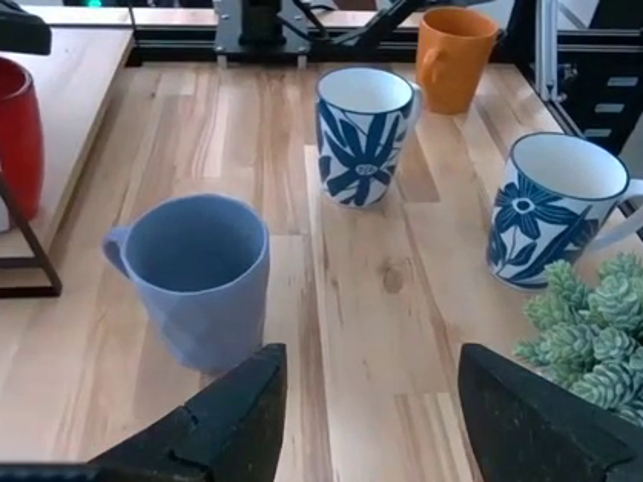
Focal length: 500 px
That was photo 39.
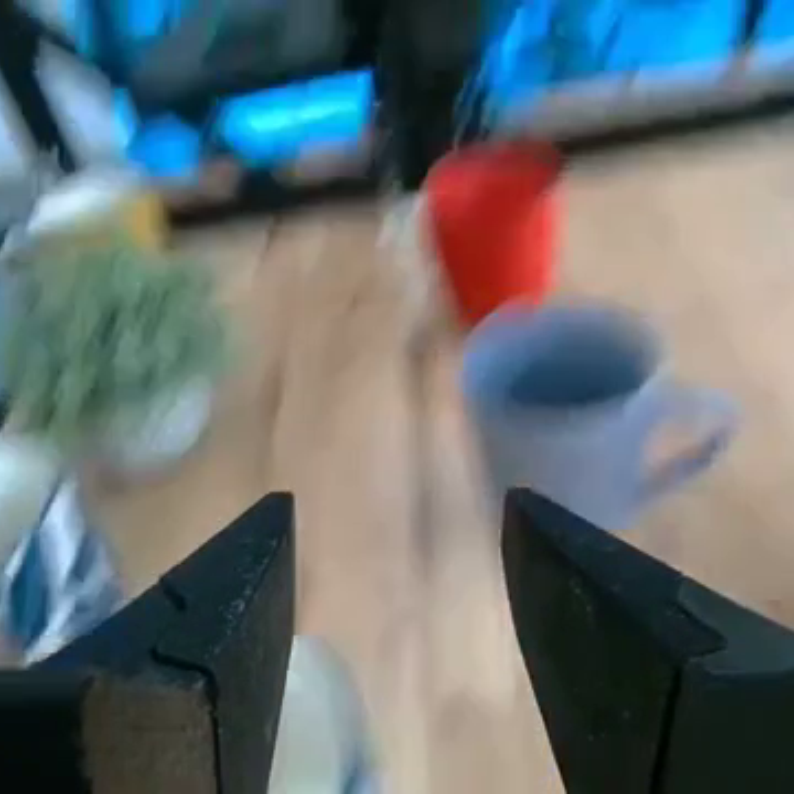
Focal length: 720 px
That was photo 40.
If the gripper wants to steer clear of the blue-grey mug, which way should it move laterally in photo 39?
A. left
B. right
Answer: B
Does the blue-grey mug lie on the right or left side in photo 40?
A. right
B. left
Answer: A
